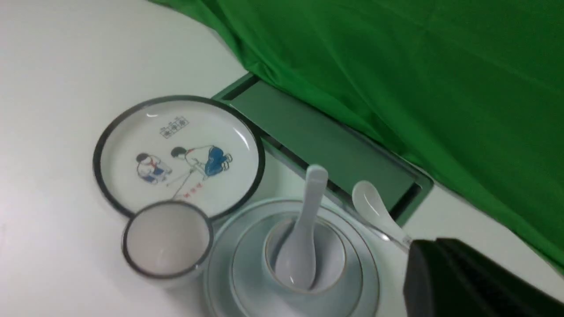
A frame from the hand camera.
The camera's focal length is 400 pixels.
Query: Set the gripper width for the black-rimmed cup at <167, 241>: how wide is it? Use mm.
Result: 74 millimetres
Query: What's nearer the camera in this picture, the black-rimmed cup at <167, 241> or the cartoon plate?
Result: the black-rimmed cup
